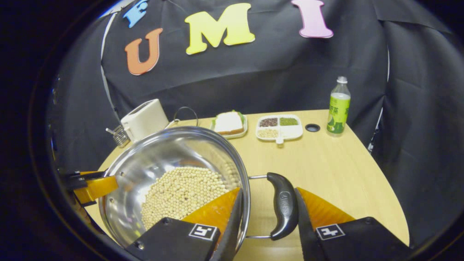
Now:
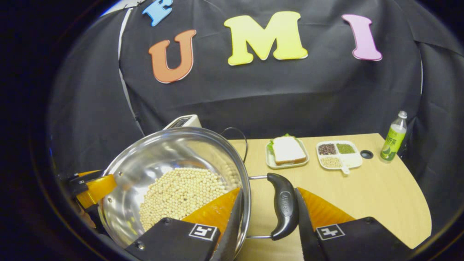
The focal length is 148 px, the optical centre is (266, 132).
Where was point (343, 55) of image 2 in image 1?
[289, 35]
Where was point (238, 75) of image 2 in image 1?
[195, 62]
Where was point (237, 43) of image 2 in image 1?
[194, 35]
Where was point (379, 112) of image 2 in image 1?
hidden
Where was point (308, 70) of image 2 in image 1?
[255, 51]
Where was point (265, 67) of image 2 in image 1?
[217, 53]
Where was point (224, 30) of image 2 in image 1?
[184, 25]
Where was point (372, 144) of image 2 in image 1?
[322, 118]
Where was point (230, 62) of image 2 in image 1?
[188, 51]
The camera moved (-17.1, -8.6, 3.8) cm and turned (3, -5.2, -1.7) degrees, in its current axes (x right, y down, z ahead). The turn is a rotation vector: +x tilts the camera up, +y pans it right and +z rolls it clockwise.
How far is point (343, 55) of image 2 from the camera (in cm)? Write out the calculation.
Same point in image 1: (289, 35)
Lens distortion: too large to triangulate
Depth by eye: about 52.8 cm
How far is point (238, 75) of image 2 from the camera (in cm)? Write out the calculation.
Same point in image 1: (195, 62)
Lens distortion: too large to triangulate
Depth by eye: about 64.1 cm
